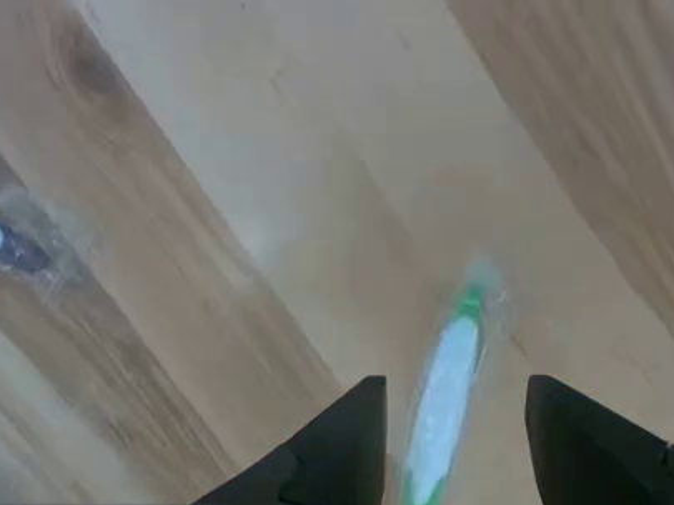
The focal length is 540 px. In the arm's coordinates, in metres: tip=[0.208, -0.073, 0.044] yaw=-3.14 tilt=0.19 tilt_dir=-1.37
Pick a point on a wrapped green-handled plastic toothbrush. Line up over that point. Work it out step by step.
Wrapped green-handled plastic toothbrush: pixel (438, 415)
Spot straight below the gripper: (456, 336)
Offset right in the picture ~ -0.005 m
Offset up in the picture ~ -0.025 m
Picture right, in the arm's axes = (cos(yaw), sin(yaw)) = (cos(-3.14), sin(-3.14)) = (-1.000, -0.002)
Picture up, in the arm's axes = (-sin(yaw), cos(yaw)) = (0.002, -1.000)
Move = offset right * picture right + offset up * picture up = -0.005 * (-1.000, -0.002) + (-0.025) * (0.002, -1.000) = (0.005, 0.025) m
Goal = tip + move = (0.208, -0.073) + (0.005, 0.025) = (0.213, -0.048) m
Length of the move = sqrt(0.005**2 + 0.025**2) = 0.025 m
Lined up already (within 0.02 m)? 0.025 >= 0.02, so no
